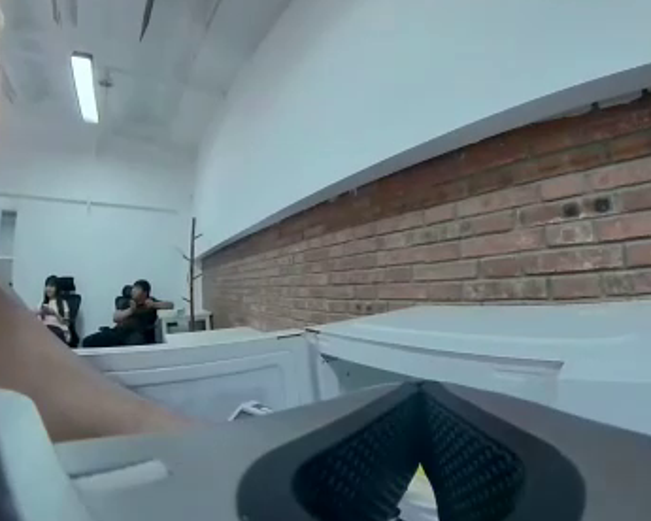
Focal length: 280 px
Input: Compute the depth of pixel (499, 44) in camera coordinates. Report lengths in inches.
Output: 18.8 inches
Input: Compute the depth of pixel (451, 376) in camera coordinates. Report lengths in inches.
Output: 8.6 inches
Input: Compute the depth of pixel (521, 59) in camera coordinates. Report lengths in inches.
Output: 17.2 inches
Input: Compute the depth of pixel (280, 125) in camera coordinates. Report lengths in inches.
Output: 59.3 inches
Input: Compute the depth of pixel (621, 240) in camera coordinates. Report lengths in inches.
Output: 14.2 inches
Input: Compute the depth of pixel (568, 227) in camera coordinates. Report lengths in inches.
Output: 17.9 inches
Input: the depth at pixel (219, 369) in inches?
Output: 13.9 inches
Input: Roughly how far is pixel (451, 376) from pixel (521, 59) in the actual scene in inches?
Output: 26.2 inches
